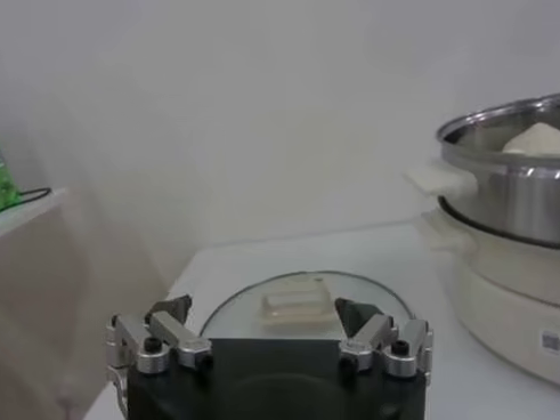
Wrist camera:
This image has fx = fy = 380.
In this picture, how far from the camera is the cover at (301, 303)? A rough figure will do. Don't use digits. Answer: Forty-nine centimetres.
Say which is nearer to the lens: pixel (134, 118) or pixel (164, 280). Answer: Pixel (134, 118).
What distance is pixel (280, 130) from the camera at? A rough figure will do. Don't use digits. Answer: Seventy centimetres.
